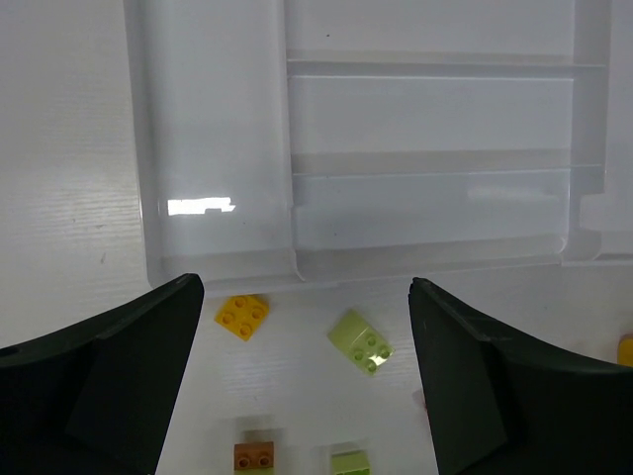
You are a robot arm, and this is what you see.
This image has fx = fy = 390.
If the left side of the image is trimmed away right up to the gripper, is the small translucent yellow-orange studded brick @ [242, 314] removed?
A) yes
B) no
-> A
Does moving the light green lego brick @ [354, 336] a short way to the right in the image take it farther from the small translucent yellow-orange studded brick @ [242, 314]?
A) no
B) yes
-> B
